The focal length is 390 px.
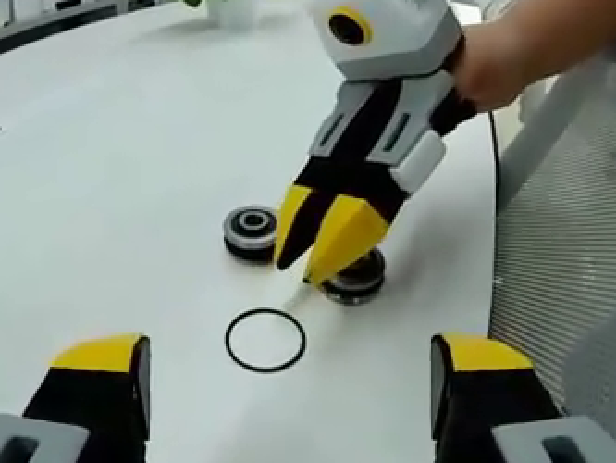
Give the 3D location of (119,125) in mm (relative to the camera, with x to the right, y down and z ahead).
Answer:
(-226, -119, 415)

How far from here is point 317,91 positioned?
1.665ft

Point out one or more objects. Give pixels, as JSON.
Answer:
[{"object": "ring", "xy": [267, 339]}]

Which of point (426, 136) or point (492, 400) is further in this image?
point (426, 136)

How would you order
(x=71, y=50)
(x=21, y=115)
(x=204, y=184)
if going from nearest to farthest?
1. (x=204, y=184)
2. (x=21, y=115)
3. (x=71, y=50)

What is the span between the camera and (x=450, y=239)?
28.6cm

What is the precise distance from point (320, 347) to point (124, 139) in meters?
0.316

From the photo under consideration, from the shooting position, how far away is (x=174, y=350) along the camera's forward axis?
0.205m

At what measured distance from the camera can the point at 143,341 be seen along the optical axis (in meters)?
0.105

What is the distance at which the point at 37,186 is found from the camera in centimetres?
31.4

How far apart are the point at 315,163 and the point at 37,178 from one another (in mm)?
288

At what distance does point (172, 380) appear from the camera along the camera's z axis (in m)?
0.191

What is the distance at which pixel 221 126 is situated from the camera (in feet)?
1.367

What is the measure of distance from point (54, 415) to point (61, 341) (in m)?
0.162

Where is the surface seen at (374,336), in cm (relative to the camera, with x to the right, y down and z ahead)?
(3.8, 6.2, 22.1)

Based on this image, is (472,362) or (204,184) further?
(204,184)

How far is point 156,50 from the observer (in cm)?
68.5

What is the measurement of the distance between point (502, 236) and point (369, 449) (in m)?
0.234
